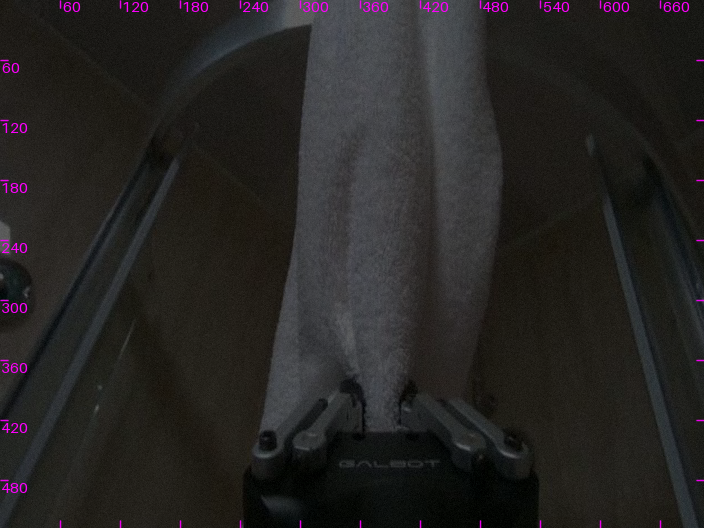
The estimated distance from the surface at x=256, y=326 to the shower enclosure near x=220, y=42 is 26.5 inches.
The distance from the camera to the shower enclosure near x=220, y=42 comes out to 16.9 inches.
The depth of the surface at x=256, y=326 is 39.8 inches.
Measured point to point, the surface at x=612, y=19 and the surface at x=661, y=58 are 5.3 inches apart.
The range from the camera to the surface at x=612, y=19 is 28.2 inches.
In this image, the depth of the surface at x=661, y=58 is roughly 29.3 inches.
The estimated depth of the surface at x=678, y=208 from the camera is 16.1 inches.
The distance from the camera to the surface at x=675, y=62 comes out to 29.3 inches.
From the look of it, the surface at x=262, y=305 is 41.0 inches from the camera.
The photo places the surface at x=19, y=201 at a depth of 30.5 inches.
